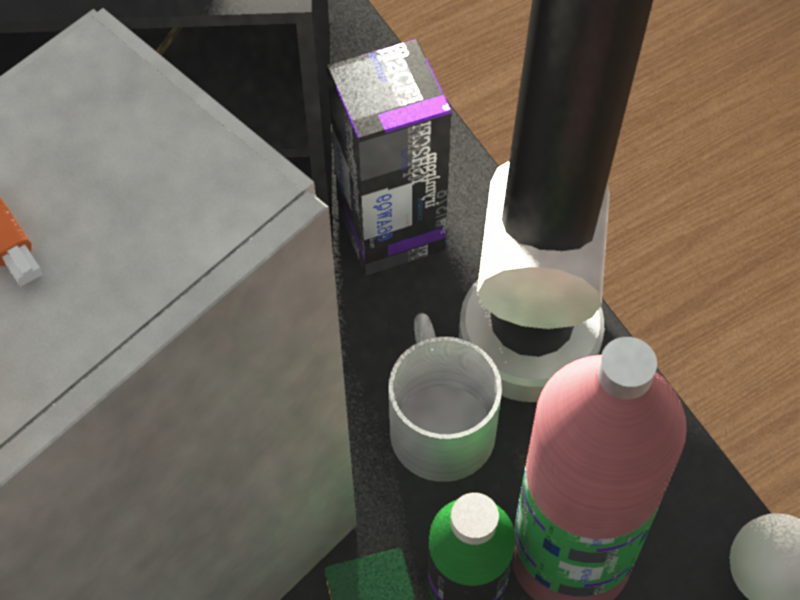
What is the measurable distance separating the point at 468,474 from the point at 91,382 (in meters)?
0.48

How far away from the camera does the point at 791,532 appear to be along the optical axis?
97.8 centimetres

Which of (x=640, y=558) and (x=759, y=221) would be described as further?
(x=759, y=221)

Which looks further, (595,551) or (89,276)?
(595,551)

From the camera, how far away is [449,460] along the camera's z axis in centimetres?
103.2

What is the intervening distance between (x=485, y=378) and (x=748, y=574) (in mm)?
231

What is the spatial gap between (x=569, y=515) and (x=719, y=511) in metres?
0.24

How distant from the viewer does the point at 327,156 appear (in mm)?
1101

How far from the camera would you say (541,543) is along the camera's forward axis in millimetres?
929

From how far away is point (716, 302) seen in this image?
190.0cm

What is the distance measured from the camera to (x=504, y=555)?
934 mm

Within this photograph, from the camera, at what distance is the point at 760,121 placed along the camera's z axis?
2.04 meters

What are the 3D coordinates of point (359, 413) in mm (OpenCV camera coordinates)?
(-31, 87, 1094)

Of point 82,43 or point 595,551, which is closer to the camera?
point 82,43

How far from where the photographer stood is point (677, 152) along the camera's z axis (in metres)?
2.02

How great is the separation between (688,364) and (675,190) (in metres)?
0.27

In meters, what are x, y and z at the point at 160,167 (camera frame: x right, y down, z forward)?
(-0.115, -0.063, 0.684)
